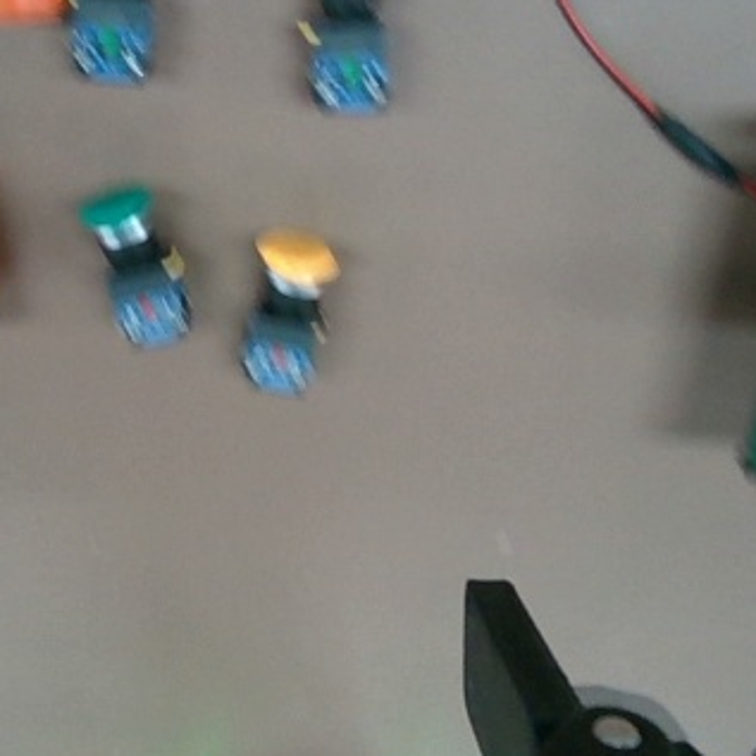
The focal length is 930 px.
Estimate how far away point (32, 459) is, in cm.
54.5
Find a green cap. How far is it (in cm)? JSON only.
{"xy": [113, 208], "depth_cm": 46.8}
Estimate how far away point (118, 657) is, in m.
0.598
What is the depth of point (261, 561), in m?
0.567
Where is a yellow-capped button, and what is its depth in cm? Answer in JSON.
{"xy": [299, 256], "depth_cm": 47.0}
